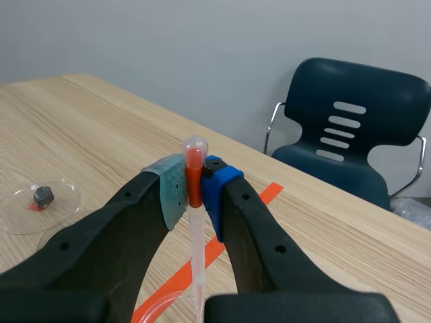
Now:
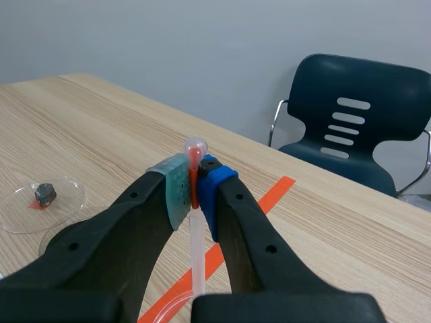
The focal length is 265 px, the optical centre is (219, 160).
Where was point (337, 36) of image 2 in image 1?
[335, 40]
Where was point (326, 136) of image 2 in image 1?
[322, 139]
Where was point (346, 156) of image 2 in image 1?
[341, 159]
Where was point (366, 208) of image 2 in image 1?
[348, 216]
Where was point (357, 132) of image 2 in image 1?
[353, 136]
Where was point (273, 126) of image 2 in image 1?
[269, 128]
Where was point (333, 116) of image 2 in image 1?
[329, 119]
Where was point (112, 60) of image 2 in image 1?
[113, 59]
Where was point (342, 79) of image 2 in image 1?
[339, 83]
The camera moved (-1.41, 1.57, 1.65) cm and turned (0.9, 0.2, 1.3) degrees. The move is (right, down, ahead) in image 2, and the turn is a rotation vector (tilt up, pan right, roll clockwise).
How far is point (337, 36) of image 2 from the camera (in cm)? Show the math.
Same point in image 1: (335, 40)
Lens distortion: small
Without the rotation = (335, 40) rotated by (-0.9, -0.2, -1.3) degrees = (330, 43)
Shift in x = 330 - 337 = -7 px, too small to triangulate
Depth by eye ~ 86.9 cm
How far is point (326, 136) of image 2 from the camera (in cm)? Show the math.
Same point in image 1: (322, 139)
Lens distortion: small
Without the rotation = (322, 139) rotated by (-0.9, -0.2, -1.3) degrees = (320, 141)
Shift in x = 320 - 326 = -6 px, too small to triangulate
Depth by eye ~ 98.3 cm
